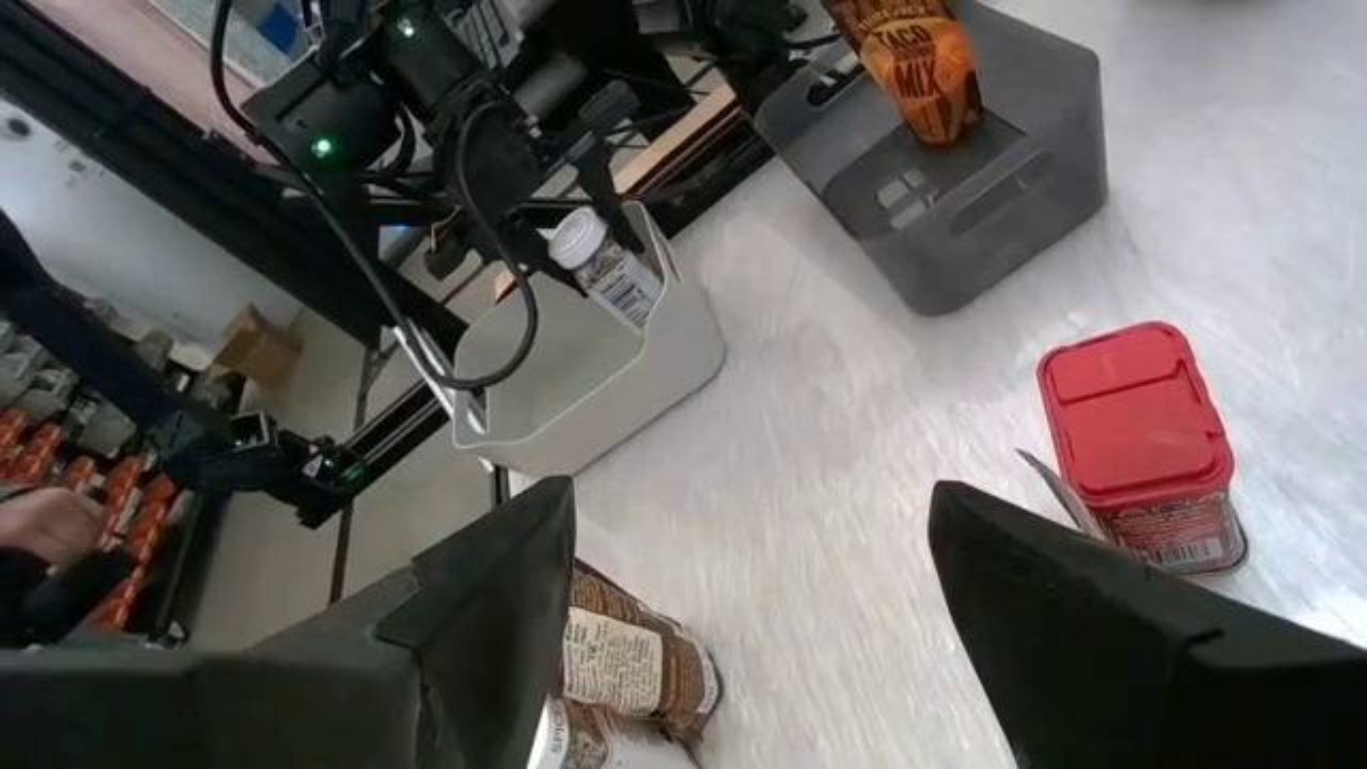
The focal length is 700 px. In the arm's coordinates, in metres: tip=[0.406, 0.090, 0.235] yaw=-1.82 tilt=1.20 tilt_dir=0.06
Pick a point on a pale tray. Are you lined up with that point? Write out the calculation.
Pale tray: pixel (639, 374)
Where the gripper would land if lowered vertically: below the image
Offset right in the image ≈ -0.182 m
Offset up in the image ≈ 0.255 m
Image right, in the arm's axes = (cos(yaw), sin(yaw)) = (cos(-1.82), sin(-1.82)) = (-0.247, -0.969)
Image up, in the arm's axes = (-sin(yaw), cos(yaw)) = (0.969, -0.247)
Move = offset right × image right + offset up × image up = -0.182 × (-0.247, -0.969) + 0.255 × (0.969, -0.247) = (0.292, 0.113) m
Target = tip + move = (0.406, 0.090) + (0.292, 0.113) = (0.698, 0.203) m
Length of the move = √(0.292² + 0.113²) = 0.313 m
Lined up (within 0.02 m)? 0.313 ≥ 0.02, so no
